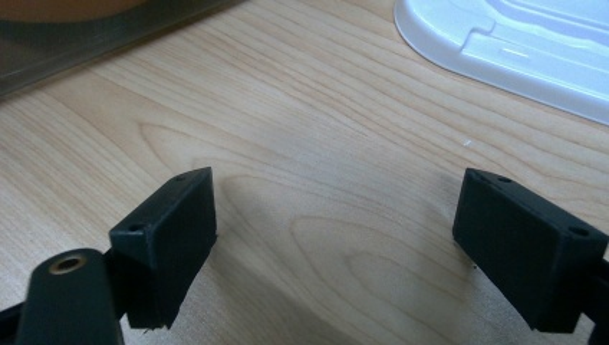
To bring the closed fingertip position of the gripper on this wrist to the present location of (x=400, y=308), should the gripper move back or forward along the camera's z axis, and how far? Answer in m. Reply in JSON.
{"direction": "back", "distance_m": 0.021}

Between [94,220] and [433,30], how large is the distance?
15.3cm

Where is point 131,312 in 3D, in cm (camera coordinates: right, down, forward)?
(-3.6, 2.9, 6.4)

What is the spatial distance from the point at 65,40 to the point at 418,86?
17.2 cm

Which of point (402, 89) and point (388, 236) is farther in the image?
point (402, 89)

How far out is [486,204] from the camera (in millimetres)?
77

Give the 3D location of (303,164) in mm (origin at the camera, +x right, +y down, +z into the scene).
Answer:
(0, -3, 116)

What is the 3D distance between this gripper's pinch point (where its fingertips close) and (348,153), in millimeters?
17

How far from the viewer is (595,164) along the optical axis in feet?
0.367

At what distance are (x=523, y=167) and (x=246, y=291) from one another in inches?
4.16

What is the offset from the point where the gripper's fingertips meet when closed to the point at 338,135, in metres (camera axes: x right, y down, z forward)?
(0.004, -0.021, 0.009)

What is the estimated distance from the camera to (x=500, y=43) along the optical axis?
5.08 inches

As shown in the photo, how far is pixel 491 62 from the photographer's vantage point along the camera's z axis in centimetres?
12.6

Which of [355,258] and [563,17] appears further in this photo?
[563,17]

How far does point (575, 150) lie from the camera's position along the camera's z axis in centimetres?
11.5

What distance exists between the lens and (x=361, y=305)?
92 millimetres

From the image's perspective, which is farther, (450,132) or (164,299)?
(450,132)

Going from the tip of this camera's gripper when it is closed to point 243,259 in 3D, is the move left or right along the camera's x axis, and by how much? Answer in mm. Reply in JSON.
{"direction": "left", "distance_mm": 28}

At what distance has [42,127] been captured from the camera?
129mm

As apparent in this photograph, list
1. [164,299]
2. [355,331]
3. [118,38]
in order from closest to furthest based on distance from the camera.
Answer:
[164,299], [355,331], [118,38]

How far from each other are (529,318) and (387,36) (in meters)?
0.126

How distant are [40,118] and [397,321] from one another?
159mm

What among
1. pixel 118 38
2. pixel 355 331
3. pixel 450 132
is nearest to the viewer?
pixel 355 331

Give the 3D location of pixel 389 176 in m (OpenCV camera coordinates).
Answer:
(0.031, 0.001, 0.112)

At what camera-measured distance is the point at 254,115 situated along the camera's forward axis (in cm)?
12.8

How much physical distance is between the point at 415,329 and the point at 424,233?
2.9 cm

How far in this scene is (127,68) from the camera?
0.144 meters
